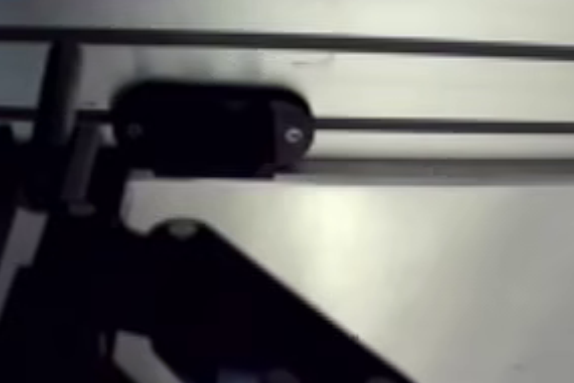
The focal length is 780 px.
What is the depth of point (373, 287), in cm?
46.1
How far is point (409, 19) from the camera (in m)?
0.365
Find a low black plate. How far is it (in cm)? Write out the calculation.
Location: (212, 128)
Edges: (211, 81), (211, 176)
Apparent size = 176 − 81 = 95 px
True size ≈ 5.0 cm
Distance = focal length × true size / apparent size = 780 × 5.0 / 95 = 41.1 cm
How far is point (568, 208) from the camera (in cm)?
41.9
